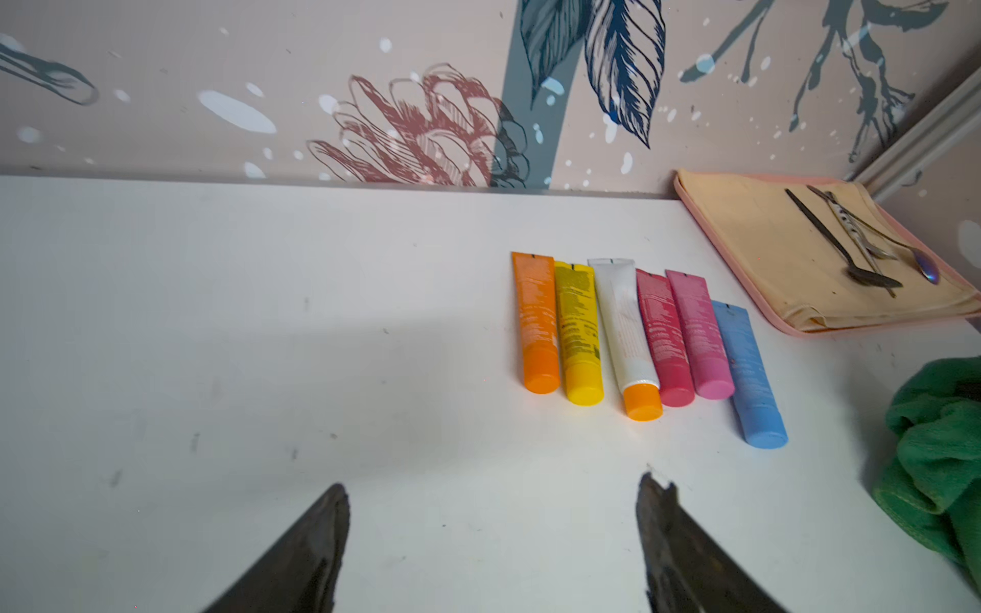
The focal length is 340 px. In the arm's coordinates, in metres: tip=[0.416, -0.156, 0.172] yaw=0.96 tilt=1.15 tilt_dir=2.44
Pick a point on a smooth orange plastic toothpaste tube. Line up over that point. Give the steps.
Smooth orange plastic toothpaste tube: pixel (533, 266)
Going straight down, the gripper lands at: (442, 550)
Offset right in the picture ≈ 0.076 m
Offset up in the picture ≈ 0.229 m
Picture right, in the arm's axes = (cos(yaw), sin(yaw)) = (cos(0.96), sin(0.96)) = (0.574, 0.819)
Picture up, in the arm's axes = (-sin(yaw), cos(yaw)) = (-0.819, 0.574)
Move = offset right × picture right + offset up × picture up = 0.076 × (0.574, 0.819) + 0.229 × (-0.819, 0.574) = (-0.144, 0.194) m
Goal = tip + move = (0.416, -0.156) + (-0.144, 0.194) = (0.272, 0.038) m
Distance to move = √((-0.144)² + 0.194²) = 0.242 m
Already lined up (within 0.02 m)? 0.242 ≥ 0.02, so no
